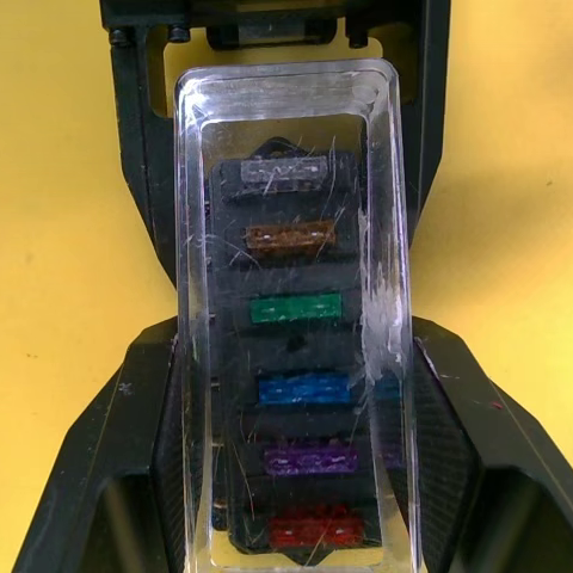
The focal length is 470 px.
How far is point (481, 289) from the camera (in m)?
0.13
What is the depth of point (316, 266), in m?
0.09
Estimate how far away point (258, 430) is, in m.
0.09
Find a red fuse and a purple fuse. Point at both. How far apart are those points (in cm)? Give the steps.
Red fuse: pixel (326, 528), depth ~ 9.0 cm
Purple fuse: pixel (291, 460), depth ~ 8.9 cm
Gap across the image ~ 1.5 cm
Depth gap = 9.0 - 8.9 = 0.1 cm
Total distance = sqrt(gap across the image**2 + depth gap**2) = sqrt(1.5**2 + 0.1**2) = 1.5 cm
